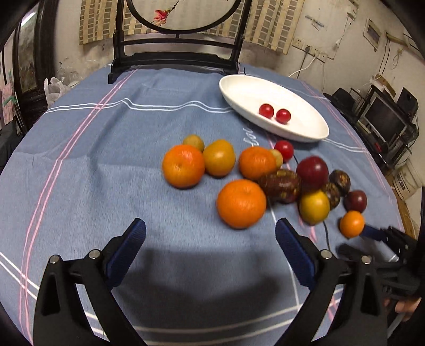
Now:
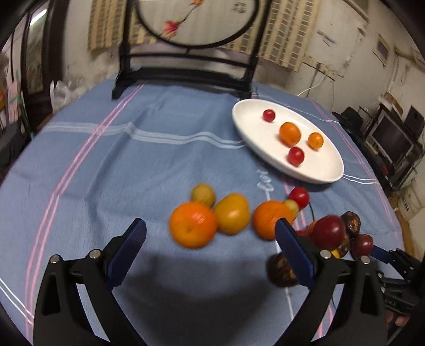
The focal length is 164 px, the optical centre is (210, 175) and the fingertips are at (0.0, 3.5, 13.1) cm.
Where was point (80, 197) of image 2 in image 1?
[82, 155]
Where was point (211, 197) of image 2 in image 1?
[199, 143]
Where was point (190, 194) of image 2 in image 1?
[181, 144]
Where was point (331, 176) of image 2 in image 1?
[316, 134]
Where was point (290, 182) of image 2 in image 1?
[274, 140]
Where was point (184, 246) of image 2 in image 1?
[175, 186]
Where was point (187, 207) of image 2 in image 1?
[177, 147]
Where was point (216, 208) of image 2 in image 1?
[204, 151]
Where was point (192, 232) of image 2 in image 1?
[181, 168]
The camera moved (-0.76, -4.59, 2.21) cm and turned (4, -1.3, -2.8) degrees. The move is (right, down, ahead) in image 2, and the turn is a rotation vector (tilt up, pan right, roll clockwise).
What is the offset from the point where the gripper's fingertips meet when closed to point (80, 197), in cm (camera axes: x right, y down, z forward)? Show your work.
Same point in image 1: (82, 155)
Lens distortion: too large to triangulate
Estimated depth: about 14.3 cm
Right of the camera: about -14.9 cm
Down from the camera: about 2.5 cm
From the fingertips = (right, down, depth) - fingertips = (-14.9, 2.5, 14.3) - (0.0, 3.5, 13.1) = (-14.9, -1.0, 1.2) cm
Would the fingertips close on that exact spot? no
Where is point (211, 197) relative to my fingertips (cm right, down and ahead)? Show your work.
Same point in image 1: (199, 143)
Lens distortion: small
Corrected for the turn = (199, 143) rotated by (-4, 1.3, 2.8) degrees = (204, 154)
Shift in y = 154 - 197 = -43 px
Pixels from centre = 154 - 175 = -21 px
Depth = (focal length * move down - pixels from centre * move ahead) / shift = (164 * (-4.59) - (-21) * 2.21) / (-43) = (-752.76 - (-46.41)) / (-43) = -706.35 / (-43) = 16.4 cm
Right of the camera = (x - centre x) * depth / focal length = (211 - 210) * 16.4 / 164 = 0.1 cm
Down from the camera = (y - centre y) * depth / focal length = (197 - 175) * 16.4 / 164 = 2.2 cm
From the fingertips = (right, down, depth) - fingertips = (0.1, 2.2, 16.4) - (0.0, 3.5, 13.1) = (0.1, -1.3, 3.3) cm
Would the fingertips close on that exact spot? no
